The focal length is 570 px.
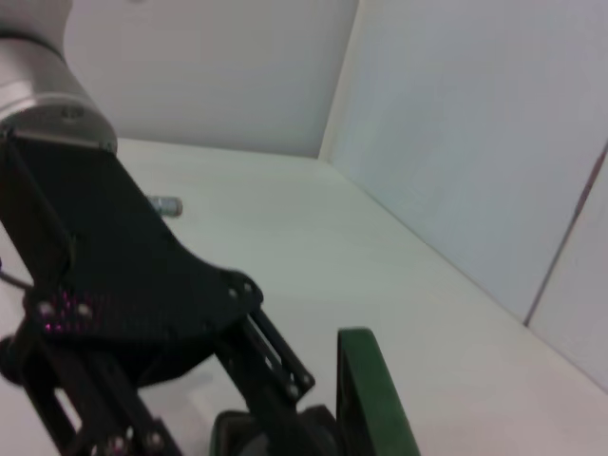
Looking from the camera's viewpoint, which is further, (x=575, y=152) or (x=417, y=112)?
(x=417, y=112)

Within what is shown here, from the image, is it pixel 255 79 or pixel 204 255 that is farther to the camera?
pixel 255 79

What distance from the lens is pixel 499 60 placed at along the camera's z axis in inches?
20.39

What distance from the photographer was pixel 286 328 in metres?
0.402

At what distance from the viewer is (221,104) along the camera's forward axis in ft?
2.280

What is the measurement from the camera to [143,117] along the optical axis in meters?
0.666

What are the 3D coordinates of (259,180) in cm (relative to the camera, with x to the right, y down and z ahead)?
(-5.8, -5.8, 65.8)

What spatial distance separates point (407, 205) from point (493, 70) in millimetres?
171

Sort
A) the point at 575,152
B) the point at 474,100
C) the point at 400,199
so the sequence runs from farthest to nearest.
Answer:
the point at 400,199 → the point at 474,100 → the point at 575,152

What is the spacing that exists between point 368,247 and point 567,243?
181 mm

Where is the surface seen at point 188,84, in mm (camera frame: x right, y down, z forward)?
(-141, -169, 668)

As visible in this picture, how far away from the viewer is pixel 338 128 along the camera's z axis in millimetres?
744

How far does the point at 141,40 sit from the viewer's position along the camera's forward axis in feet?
2.052

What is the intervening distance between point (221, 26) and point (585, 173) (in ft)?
1.365

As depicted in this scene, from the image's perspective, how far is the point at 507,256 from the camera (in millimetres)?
515

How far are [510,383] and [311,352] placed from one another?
0.150 meters

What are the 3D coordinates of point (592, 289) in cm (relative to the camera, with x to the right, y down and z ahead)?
(21.6, 4.5, 44.6)

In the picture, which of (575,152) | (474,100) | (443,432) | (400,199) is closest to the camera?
(443,432)

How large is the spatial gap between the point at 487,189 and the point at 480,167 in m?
0.023

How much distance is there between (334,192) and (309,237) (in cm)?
14.4

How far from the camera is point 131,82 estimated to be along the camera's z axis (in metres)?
0.643

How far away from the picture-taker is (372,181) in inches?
26.97

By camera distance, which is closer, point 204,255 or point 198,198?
point 204,255
